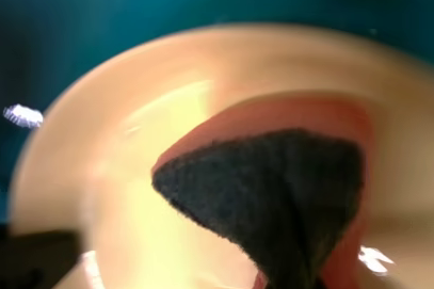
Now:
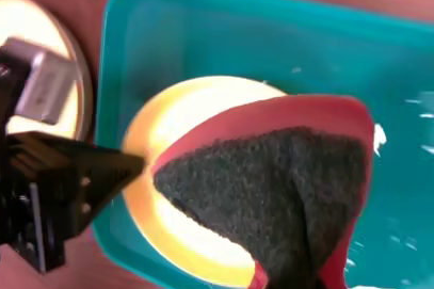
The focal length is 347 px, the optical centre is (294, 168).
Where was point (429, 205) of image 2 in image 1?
out of view
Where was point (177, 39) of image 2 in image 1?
out of view
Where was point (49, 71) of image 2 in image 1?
out of view
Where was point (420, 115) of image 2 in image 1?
out of view
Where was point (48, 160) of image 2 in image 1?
out of view
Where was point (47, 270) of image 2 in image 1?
moved
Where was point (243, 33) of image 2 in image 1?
out of view
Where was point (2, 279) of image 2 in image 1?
out of view
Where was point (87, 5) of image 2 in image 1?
out of view
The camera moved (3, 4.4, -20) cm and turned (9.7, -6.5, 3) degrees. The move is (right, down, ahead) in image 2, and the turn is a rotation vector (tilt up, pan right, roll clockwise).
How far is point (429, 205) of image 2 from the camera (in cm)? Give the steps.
Match in image 1: out of view, so can't triangulate
Estimated depth ~ 27.1 cm
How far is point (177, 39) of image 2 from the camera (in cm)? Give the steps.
Match in image 1: out of view, so can't triangulate
Estimated depth ~ 32.2 cm
